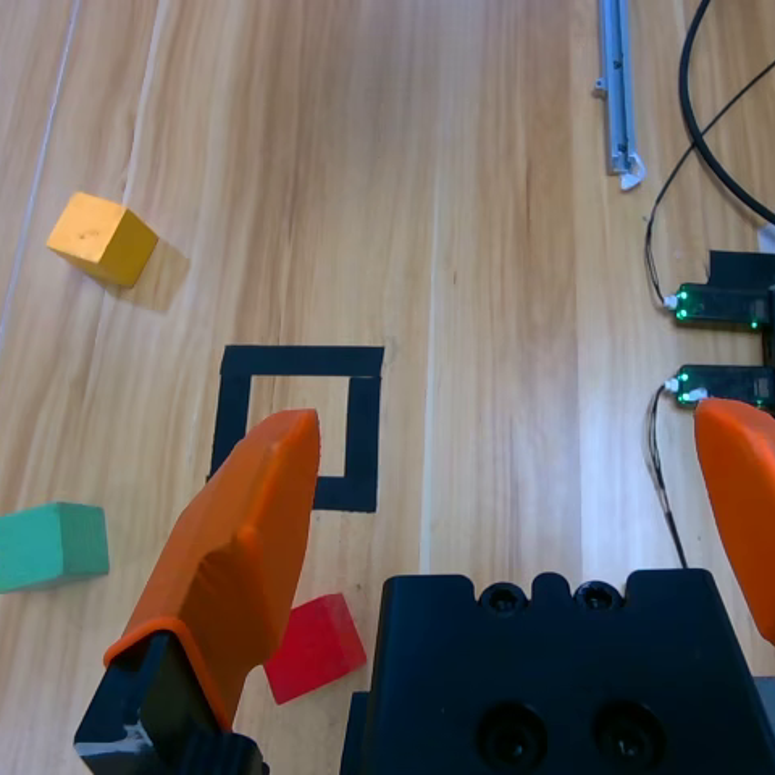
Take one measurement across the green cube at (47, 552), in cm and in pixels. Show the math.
Physical size ~ 4.2 cm
Opposite edges: (41, 505), (52, 583)
Size in the image = sqrt((52 - 41)**2 + (583 - 505)**2) = 79 px
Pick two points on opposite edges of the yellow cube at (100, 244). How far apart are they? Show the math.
Physical size ~ 4.7 cm
Opposite edges: (85, 271), (123, 205)
Size in the image = sqrt((123 - 85)**2 + (271 - 205)**2) = 76 px
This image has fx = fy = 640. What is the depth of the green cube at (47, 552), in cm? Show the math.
Depth = focal length * physical size / size in the image = 640 * 4.2 / 79 = 34.0 cm
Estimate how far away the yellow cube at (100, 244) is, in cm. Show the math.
Depth = focal length * physical size / size in the image = 640 * 4.7 / 76 = 39.6 cm
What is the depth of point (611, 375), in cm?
38.3
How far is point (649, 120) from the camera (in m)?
0.427
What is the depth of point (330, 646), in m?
0.315
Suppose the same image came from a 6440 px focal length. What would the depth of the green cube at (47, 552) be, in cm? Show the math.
Depth = focal length * physical size / size in the image = 6440 * 4.2 / 79 = 342.4 cm
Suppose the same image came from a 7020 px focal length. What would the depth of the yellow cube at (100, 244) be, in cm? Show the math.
Depth = focal length * physical size / size in the image = 7020 * 4.7 / 76 = 434.1 cm
